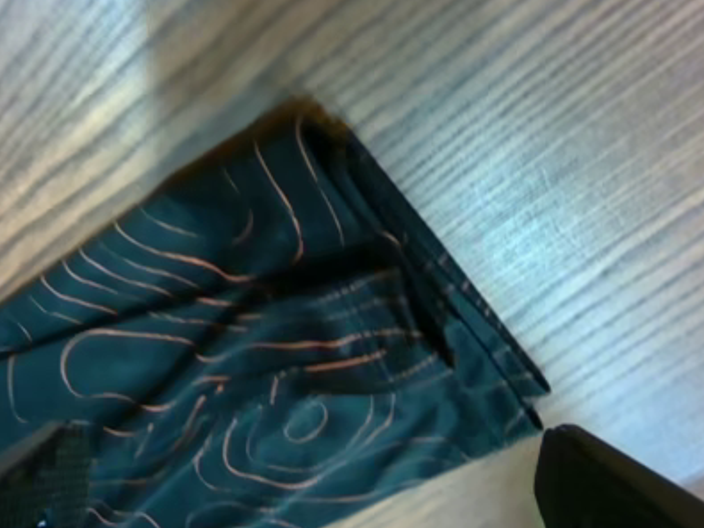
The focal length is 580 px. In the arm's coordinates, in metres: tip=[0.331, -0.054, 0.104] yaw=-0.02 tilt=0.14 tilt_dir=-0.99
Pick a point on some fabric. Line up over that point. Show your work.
Fabric: at (271, 345)
Spot straight below the gripper: (288, 196)
Offset right in the image ≈ -0.007 m
Offset up in the image ≈ -0.053 m
Image right, in the arm's axes = (cos(yaw), sin(yaw)) = (cos(-0.02), sin(-0.02)) = (1.000, -0.020)
Image up, in the arm's axes = (-sin(yaw), cos(yaw)) = (0.020, 1.000)
Move = offset right × image right + offset up × image up = -0.007 × (1.000, -0.020) + (-0.053) × (0.020, 1.000) = (-0.008, -0.053) m
New position = tip + move = (0.331, -0.054) + (-0.008, -0.053) = (0.323, -0.107) m
Length of the move = √((-0.008)² + (-0.053)²) = 0.054 m
Lined up before moving (within 0.02 m)? 0.054 ≥ 0.02, so no
